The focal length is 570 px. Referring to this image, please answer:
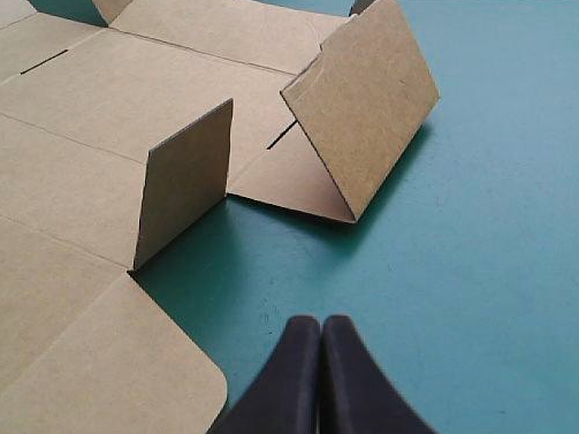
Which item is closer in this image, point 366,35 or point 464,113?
point 366,35

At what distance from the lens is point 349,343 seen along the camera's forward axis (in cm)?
10.4

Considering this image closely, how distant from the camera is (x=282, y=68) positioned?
1.800 feet

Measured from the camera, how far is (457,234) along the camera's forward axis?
1.240 ft

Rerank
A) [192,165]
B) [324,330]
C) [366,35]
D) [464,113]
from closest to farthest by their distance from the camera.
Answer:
[324,330] → [192,165] → [366,35] → [464,113]

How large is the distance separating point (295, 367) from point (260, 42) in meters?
0.539

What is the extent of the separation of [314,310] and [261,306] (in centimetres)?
3.1

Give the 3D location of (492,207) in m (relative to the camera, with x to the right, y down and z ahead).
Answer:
(0.144, -0.007, 0.399)

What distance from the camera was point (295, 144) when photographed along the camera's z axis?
456 mm

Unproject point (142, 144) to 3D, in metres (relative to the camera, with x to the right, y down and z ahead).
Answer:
(-0.116, -0.057, 0.455)

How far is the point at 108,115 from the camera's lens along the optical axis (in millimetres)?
485

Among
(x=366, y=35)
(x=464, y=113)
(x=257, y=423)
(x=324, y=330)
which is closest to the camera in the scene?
(x=257, y=423)

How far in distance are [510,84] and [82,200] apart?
39.2 centimetres

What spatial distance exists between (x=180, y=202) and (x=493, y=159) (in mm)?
247

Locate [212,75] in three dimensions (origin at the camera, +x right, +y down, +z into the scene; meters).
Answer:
(-0.073, -0.134, 0.539)

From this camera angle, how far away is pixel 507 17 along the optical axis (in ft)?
2.115

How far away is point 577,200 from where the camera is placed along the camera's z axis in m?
0.404

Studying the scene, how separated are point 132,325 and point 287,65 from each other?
12.71 inches

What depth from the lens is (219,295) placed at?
1.118ft

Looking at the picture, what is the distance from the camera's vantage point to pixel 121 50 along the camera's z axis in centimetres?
57.3

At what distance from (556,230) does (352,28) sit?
197 millimetres

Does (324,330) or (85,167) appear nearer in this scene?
(324,330)
